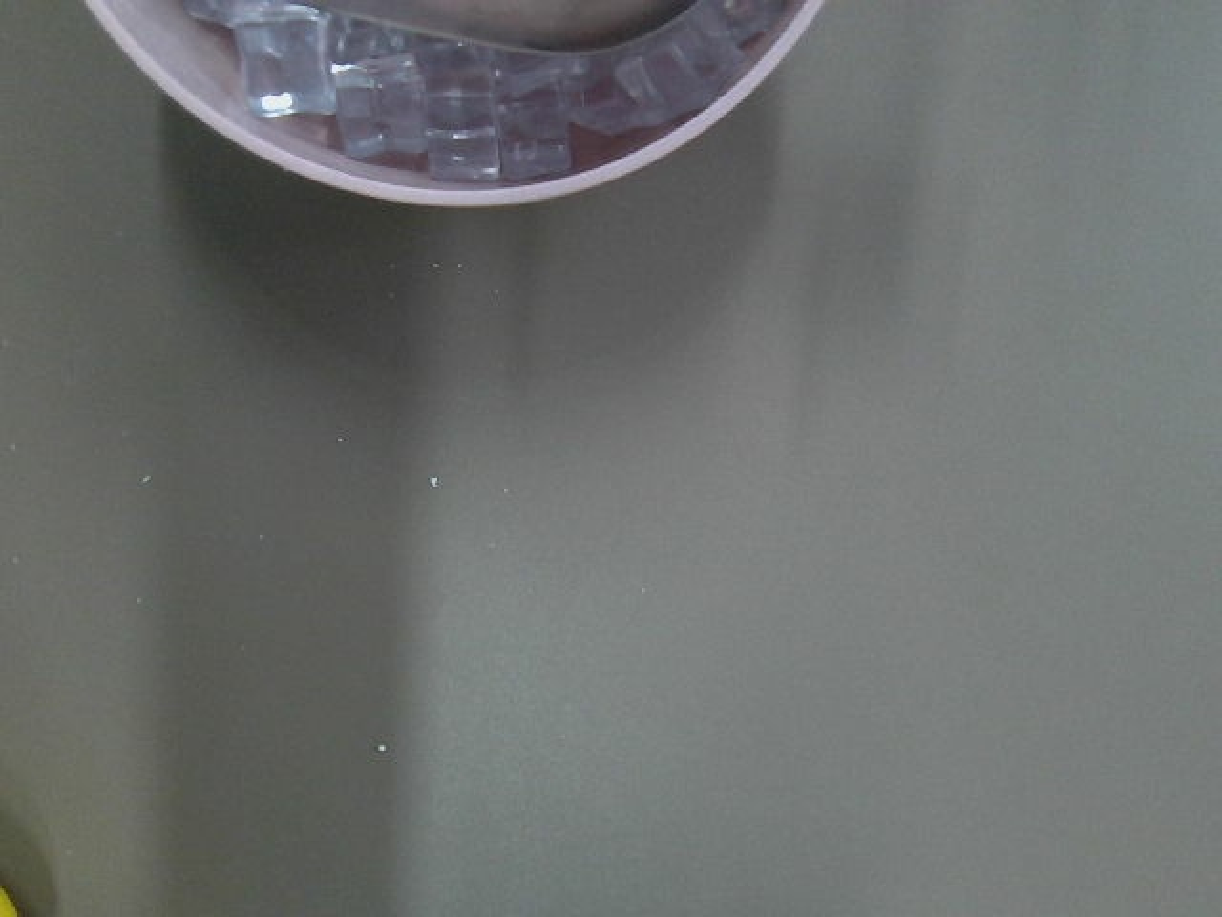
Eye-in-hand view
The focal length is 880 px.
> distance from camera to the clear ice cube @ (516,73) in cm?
24.6 centimeters
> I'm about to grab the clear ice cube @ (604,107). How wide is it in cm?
1.6 centimeters
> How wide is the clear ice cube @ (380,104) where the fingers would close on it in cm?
2.5 centimeters
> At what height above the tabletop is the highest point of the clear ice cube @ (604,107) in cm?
5.5 centimeters
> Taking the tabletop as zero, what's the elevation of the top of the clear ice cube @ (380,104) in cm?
5.2 centimeters
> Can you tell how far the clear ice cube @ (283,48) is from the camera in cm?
23.4 centimeters
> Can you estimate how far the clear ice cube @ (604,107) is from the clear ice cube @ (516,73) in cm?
2.6 centimeters
